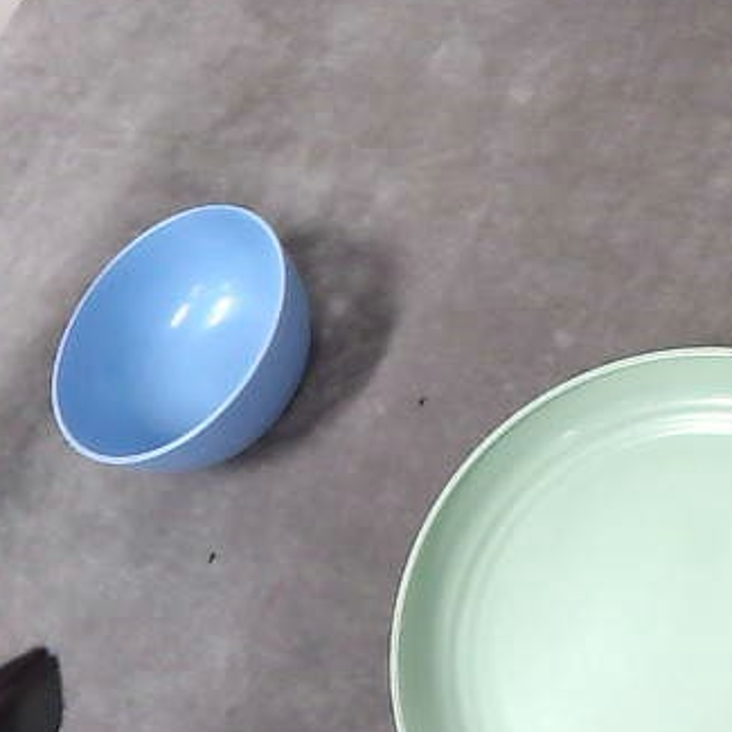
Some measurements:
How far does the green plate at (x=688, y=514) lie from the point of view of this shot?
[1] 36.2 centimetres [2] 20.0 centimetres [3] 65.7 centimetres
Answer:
1
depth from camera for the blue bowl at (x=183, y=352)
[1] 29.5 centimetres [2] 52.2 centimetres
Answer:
2
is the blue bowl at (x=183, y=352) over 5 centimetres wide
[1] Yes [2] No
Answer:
1
